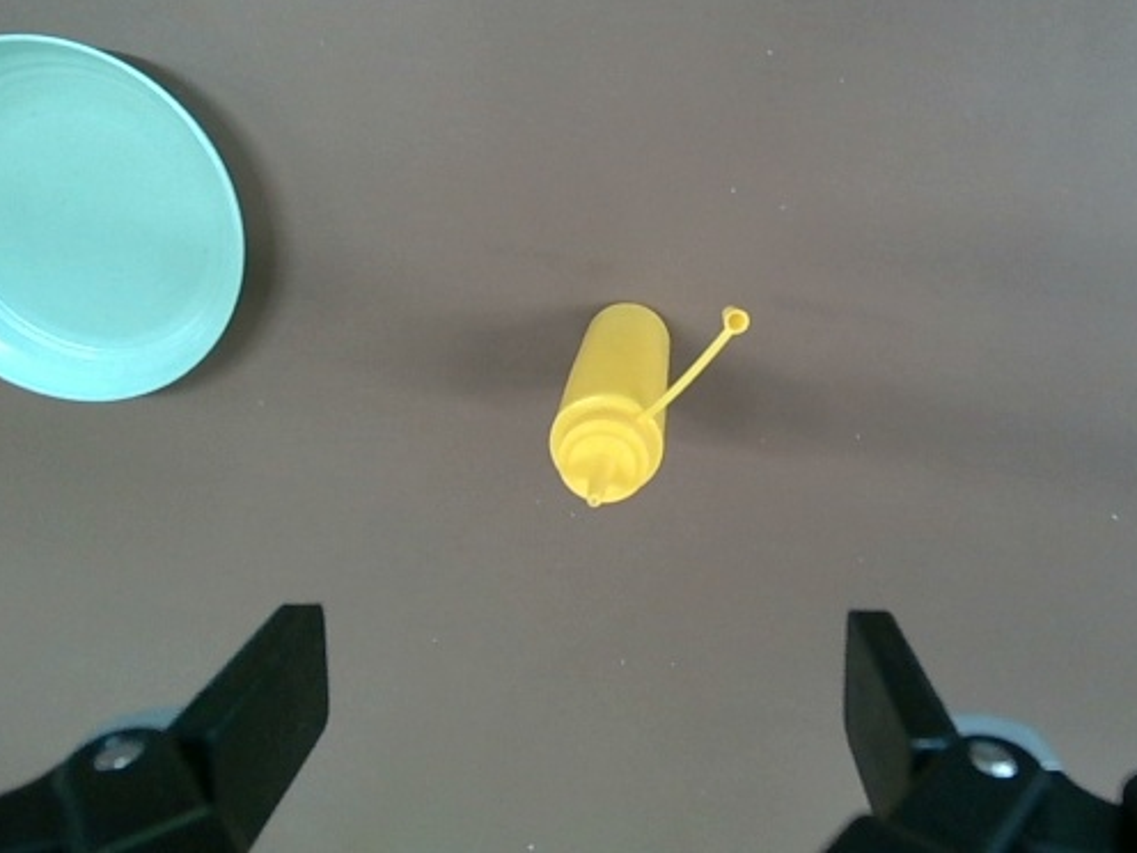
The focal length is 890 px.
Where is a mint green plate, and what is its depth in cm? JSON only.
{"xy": [79, 232], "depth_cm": 48.9}
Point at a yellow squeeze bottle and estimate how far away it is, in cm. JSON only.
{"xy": [608, 439], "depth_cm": 35.6}
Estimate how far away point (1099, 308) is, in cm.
48.7
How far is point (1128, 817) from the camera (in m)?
0.10
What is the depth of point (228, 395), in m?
0.52
